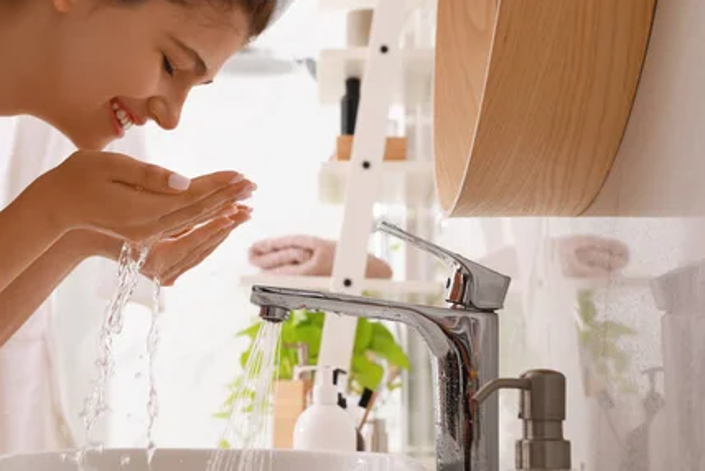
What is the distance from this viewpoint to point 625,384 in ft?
2.56

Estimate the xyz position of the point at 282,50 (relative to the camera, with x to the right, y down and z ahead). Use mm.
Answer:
(-233, -616, 3567)

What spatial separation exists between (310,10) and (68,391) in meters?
1.70

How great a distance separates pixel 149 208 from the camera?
85cm

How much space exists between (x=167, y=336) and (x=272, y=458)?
2531 millimetres

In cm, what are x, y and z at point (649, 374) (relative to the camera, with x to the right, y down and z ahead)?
(20, 9, 72)

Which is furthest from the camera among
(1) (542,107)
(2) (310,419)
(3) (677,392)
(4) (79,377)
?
(4) (79,377)

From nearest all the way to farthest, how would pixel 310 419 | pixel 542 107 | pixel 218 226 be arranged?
pixel 542 107 < pixel 218 226 < pixel 310 419

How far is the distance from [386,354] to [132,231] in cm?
156

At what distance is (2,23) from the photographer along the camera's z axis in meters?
1.10

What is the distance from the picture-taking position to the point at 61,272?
119cm

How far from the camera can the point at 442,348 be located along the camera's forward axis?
83 cm

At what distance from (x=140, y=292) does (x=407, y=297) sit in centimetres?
59

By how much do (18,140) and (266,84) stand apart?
142 cm

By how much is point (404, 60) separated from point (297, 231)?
152 centimetres

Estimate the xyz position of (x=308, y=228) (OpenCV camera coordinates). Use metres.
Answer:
(-0.14, -0.02, 3.53)

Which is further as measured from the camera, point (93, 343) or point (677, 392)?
point (93, 343)

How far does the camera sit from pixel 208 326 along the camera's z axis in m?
3.44

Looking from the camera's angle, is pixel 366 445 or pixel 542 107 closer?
pixel 542 107

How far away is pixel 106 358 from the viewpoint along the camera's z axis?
969 millimetres

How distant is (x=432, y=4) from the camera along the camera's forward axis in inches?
88.6

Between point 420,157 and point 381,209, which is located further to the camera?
point 381,209

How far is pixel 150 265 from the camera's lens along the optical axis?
1.10 meters
